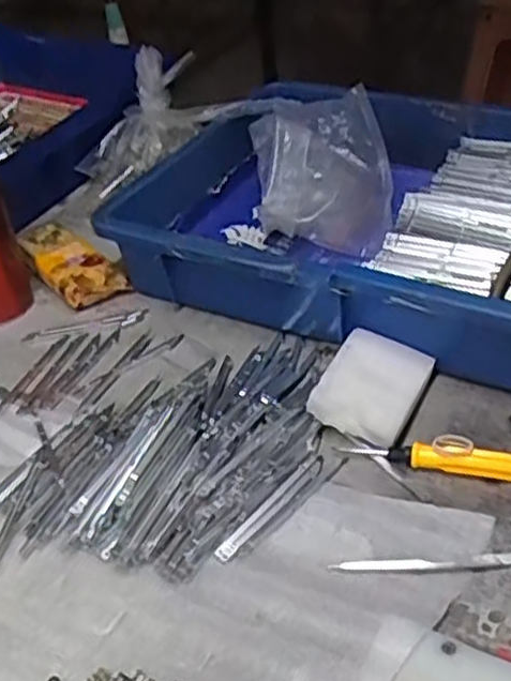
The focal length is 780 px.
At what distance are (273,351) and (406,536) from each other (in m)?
0.184

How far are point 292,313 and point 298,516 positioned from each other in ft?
0.533

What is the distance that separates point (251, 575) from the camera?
0.423m

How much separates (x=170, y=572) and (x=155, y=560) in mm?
11

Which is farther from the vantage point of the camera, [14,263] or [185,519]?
[14,263]

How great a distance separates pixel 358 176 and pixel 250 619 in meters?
0.384

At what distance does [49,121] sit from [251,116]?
11.60 inches

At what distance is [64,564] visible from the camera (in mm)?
441

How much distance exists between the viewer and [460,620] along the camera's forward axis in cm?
39.3

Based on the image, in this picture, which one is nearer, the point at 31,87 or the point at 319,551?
the point at 319,551

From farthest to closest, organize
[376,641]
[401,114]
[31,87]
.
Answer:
[31,87] > [401,114] > [376,641]

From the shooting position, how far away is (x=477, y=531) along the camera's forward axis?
1.409 feet

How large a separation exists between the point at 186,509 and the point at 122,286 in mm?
241

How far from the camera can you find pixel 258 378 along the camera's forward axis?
541 mm

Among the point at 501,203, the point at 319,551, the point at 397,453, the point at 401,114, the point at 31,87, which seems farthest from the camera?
the point at 31,87

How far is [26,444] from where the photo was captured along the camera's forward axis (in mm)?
518

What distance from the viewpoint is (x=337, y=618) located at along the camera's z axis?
393 millimetres

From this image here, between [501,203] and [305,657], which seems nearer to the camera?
[305,657]

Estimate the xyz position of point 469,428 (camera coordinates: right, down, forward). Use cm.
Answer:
(13.8, 5.7, 49.7)

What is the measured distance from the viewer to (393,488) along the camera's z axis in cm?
46.2

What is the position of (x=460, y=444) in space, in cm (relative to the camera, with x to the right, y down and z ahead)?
(12.3, 6.3, 46.4)

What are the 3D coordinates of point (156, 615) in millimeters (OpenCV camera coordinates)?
(-52, 145, 410)

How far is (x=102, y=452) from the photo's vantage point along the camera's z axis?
0.498 meters
